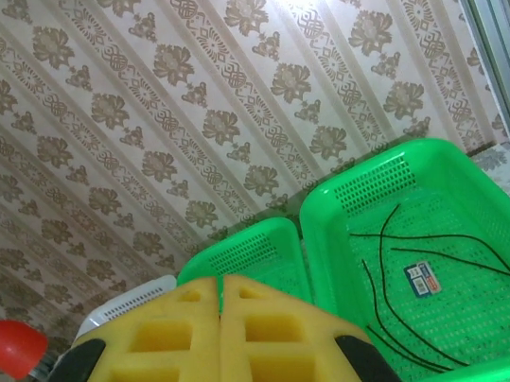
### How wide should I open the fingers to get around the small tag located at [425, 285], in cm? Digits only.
3.4

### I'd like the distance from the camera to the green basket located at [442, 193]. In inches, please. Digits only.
24.1

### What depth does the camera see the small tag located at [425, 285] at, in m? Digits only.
0.519

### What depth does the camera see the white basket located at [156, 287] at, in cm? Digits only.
74.8

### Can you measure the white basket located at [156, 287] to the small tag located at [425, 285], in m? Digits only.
0.483

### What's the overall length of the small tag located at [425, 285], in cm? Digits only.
4.9

